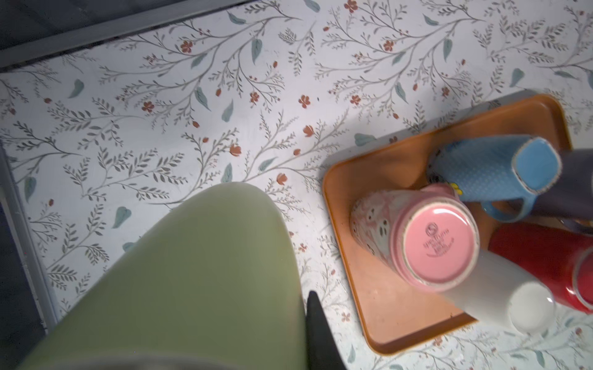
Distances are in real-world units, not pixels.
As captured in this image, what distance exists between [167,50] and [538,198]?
0.532 m

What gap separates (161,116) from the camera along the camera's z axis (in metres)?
0.282

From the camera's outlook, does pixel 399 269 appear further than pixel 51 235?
No

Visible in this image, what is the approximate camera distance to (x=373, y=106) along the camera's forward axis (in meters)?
0.303

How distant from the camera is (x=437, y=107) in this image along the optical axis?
1.018 ft

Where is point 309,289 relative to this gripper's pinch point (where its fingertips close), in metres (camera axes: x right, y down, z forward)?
(0.019, 0.089, 0.204)

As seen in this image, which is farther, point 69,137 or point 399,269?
point 69,137

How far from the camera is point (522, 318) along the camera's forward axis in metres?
0.209

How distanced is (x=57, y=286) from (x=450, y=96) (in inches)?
23.75

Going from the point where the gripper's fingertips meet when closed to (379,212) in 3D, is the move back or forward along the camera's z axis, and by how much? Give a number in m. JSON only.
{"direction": "forward", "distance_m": 0.125}

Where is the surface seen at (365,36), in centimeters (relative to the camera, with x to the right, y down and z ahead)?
(10.0, -20.2, 30.1)

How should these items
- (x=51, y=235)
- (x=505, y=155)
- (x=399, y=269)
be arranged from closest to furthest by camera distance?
1. (x=399, y=269)
2. (x=505, y=155)
3. (x=51, y=235)

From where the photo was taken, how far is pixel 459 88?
0.312 m

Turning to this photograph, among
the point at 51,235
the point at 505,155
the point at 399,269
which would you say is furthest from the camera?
the point at 51,235

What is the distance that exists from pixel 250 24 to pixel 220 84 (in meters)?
0.089

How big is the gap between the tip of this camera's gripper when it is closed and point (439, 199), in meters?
0.162

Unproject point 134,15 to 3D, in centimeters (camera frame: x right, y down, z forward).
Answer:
(-23.0, -22.5, 29.5)

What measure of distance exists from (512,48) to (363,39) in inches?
9.22

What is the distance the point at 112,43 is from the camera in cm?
27.7

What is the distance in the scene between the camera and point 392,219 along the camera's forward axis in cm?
19.2

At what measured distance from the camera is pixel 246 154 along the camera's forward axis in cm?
29.1

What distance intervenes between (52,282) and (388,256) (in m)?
0.420

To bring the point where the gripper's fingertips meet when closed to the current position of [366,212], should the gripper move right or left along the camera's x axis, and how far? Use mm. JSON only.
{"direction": "right", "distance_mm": 85}

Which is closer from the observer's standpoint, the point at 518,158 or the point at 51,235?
the point at 518,158

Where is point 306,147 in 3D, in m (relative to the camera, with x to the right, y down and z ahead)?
(0.014, -0.049, 0.297)

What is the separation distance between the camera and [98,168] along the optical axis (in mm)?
277

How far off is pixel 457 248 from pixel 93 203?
1.406 ft
